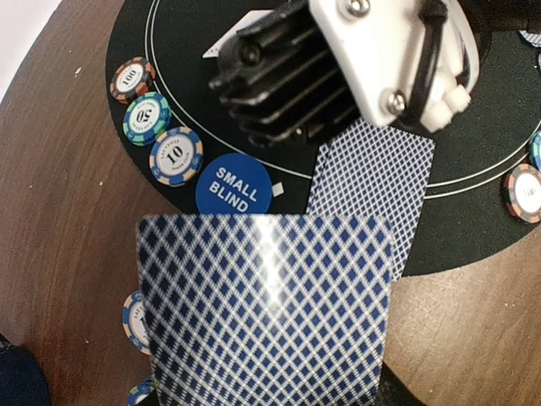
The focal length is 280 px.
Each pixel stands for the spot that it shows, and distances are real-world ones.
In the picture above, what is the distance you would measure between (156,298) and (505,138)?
0.22 meters

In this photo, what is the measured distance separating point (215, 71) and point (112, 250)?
6.01 inches

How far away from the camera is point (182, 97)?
18.9cm

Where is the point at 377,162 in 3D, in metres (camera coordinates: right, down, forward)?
(0.059, -0.029, 0.161)

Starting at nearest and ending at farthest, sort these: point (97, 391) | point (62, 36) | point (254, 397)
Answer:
point (254, 397) → point (97, 391) → point (62, 36)

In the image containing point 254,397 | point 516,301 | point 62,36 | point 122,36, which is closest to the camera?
point 254,397

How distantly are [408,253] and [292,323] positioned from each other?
11.7 centimetres

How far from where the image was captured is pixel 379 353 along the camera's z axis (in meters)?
0.06

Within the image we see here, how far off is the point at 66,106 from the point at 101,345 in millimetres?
225

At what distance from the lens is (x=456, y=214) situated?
0.496ft

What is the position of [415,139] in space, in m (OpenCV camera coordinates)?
(0.085, -0.044, 0.159)

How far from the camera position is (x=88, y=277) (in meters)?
0.19

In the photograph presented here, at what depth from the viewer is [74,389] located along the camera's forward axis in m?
0.18

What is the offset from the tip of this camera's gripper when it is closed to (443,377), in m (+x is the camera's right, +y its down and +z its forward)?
(0.106, 0.054, 0.048)

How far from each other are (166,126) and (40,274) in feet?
0.61

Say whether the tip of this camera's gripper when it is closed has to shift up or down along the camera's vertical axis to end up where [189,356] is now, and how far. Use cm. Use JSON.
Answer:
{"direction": "up", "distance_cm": 2.0}

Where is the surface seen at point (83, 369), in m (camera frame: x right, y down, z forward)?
(-0.168, 0.135, 0.179)

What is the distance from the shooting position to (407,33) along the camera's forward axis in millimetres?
56

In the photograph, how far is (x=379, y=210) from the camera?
158mm

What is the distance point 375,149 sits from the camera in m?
0.16

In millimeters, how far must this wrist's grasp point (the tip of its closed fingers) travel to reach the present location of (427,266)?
106

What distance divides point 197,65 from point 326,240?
188 millimetres

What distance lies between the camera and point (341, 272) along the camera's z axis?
0.204 ft

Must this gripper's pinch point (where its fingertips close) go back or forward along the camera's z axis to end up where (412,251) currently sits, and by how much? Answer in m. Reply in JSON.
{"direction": "forward", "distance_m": 0.060}

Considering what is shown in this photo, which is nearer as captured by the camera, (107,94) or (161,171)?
(161,171)

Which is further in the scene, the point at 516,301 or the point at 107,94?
the point at 107,94

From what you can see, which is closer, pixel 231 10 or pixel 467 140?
pixel 467 140
